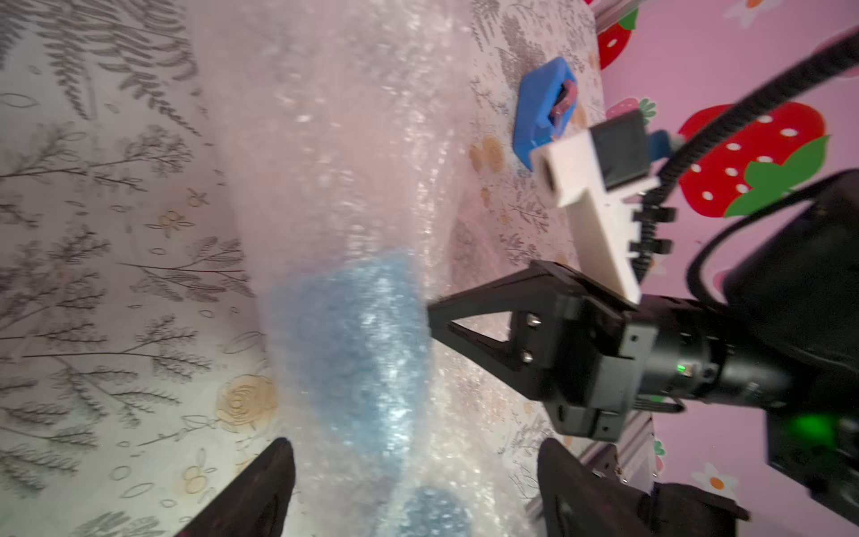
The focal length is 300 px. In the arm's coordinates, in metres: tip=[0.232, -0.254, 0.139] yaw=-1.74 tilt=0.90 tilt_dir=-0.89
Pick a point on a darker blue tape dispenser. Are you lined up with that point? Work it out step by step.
Darker blue tape dispenser: pixel (547, 90)
Where the gripper would land if it went straight down: (294, 387)
Offset right in the image ≈ 0.255 m
Offset up in the image ≈ 0.293 m
Image right, in the arm's axes = (cos(yaw), sin(yaw)) = (cos(-1.74), sin(-1.74)) = (-0.168, -0.986)
Image up, in the arm's axes = (-sin(yaw), cos(yaw)) = (0.986, -0.168)
Move = offset right · image right + offset up · image up = 0.255 · (-0.168, -0.986) + 0.293 · (0.986, -0.168) = (0.246, -0.301) m
Goal = tip + move = (0.232, -0.254) + (0.246, -0.301) = (0.478, -0.555) m
Length of the move = √(0.246² + (-0.301)²) = 0.389 m
Lined up (within 0.02 m)? 0.389 ≥ 0.02, so no
